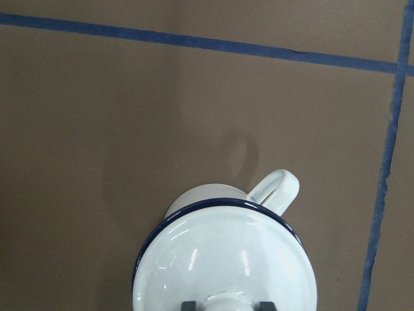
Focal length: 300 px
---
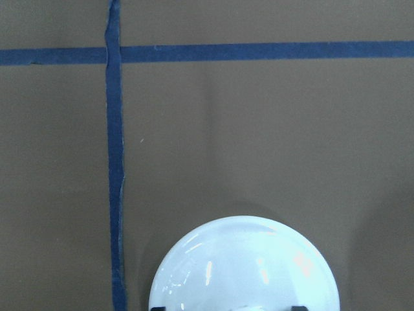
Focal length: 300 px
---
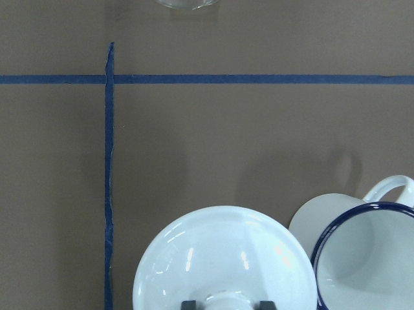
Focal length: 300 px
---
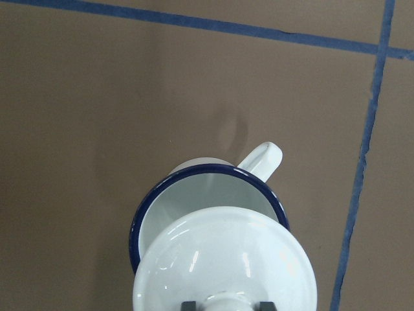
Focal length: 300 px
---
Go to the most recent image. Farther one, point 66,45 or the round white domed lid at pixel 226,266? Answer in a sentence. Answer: That's point 66,45.
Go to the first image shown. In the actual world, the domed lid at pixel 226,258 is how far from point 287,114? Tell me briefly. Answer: About 6.3 inches, straight-line.
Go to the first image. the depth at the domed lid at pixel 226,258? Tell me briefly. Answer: Approximately 6.4 inches.
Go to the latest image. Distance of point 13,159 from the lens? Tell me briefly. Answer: Roughly 11.5 inches from the viewpoint.
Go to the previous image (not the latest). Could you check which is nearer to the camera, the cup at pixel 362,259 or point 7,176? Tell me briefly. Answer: The cup at pixel 362,259, I think.
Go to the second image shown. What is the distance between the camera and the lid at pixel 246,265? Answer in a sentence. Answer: It's roughly 6.9 inches from the lens.
